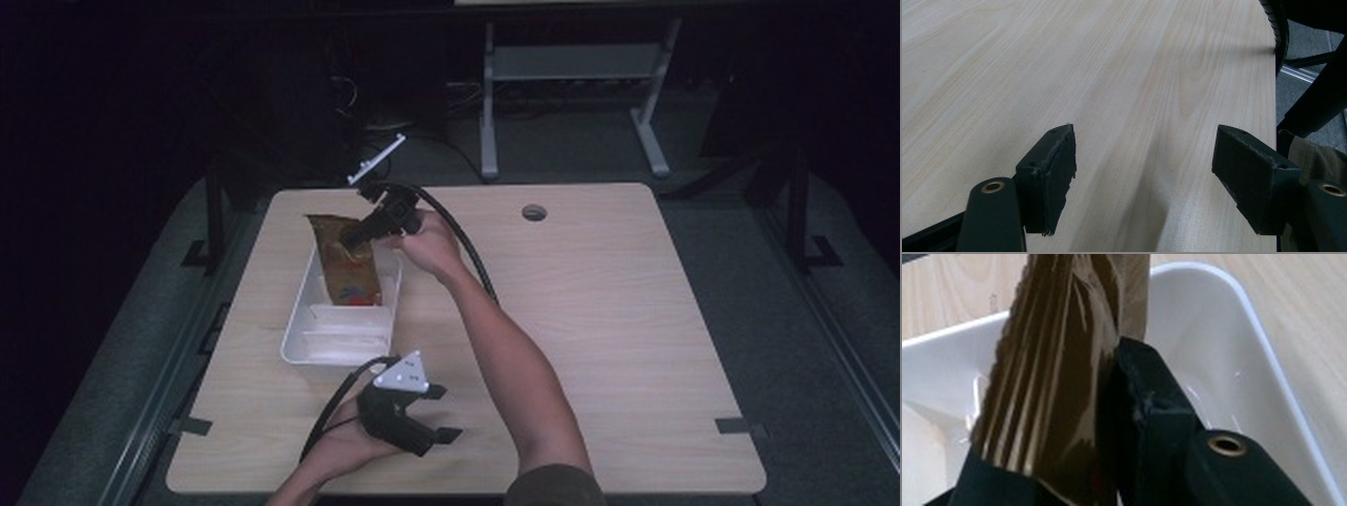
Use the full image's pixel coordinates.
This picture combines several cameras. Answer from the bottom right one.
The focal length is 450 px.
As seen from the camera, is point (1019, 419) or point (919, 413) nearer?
point (1019, 419)

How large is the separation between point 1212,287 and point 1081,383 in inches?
5.41

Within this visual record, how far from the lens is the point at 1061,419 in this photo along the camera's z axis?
0.067 meters

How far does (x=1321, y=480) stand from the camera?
0.510 ft

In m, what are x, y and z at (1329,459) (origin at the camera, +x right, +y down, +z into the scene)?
(0.100, 0.039, 0.246)

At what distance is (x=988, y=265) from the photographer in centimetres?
32.9

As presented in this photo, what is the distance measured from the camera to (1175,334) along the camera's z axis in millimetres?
230

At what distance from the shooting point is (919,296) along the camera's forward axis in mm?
325

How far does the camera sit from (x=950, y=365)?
0.206 m

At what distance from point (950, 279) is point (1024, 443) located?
30.3cm

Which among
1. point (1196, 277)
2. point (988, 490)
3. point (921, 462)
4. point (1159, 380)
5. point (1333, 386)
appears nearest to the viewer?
point (988, 490)

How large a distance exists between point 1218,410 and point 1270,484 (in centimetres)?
18.4

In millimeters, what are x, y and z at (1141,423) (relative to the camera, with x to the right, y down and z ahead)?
(2, 7, 75)

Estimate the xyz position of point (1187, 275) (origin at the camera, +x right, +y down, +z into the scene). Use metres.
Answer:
(0.026, -0.045, 0.193)

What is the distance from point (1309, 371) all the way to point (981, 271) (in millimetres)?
232

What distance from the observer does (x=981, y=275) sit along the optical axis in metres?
0.326

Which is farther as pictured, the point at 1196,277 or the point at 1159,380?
the point at 1196,277

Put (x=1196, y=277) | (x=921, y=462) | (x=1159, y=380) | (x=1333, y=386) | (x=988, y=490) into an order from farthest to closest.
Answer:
(x=1333, y=386)
(x=921, y=462)
(x=1196, y=277)
(x=1159, y=380)
(x=988, y=490)

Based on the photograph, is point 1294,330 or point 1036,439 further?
point 1294,330

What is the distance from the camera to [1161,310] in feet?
0.698

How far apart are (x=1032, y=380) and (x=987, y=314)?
0.858ft

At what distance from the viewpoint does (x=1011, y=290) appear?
1.034 ft

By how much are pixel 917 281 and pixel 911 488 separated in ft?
0.613
